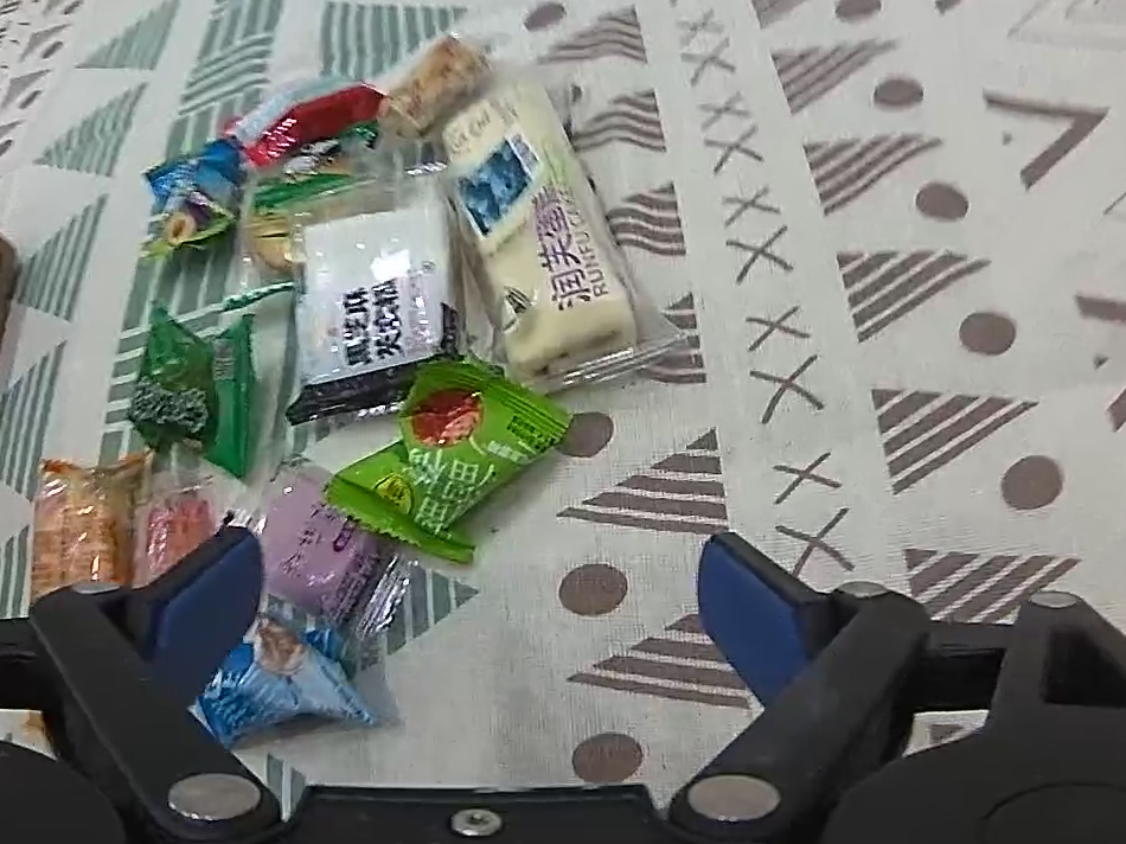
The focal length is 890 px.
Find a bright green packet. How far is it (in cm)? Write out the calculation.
Pixel: (474, 428)
Opposite edges: (388, 535), (507, 376)
Apparent span = √((507 − 388)² + (535 − 376)²) = 199 px
Physical span ≈ 5.4 cm
Distance from the camera = focal length × physical span ÷ apparent span = 890 × 5.4 ÷ 199 = 24.2 cm
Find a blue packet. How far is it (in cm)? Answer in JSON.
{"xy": [283, 675], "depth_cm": 22.0}
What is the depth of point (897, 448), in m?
0.211
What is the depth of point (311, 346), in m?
0.263
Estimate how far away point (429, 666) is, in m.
0.231
